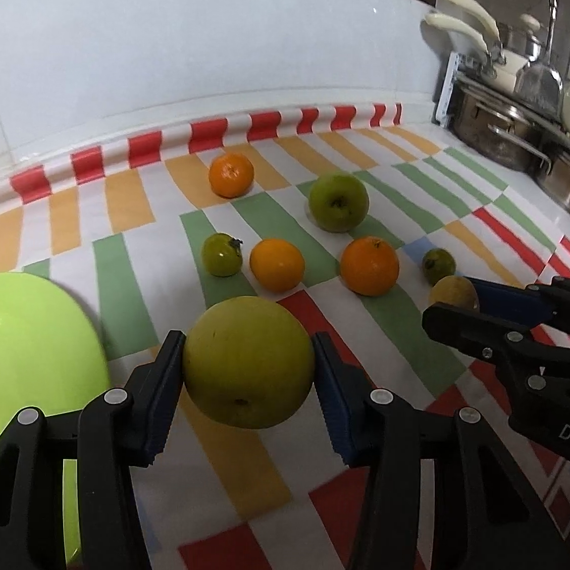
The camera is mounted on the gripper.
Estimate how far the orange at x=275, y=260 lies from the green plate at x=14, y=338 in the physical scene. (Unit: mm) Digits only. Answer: 181
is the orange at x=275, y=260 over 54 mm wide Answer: No.
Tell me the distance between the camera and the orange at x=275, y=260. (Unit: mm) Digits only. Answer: 191
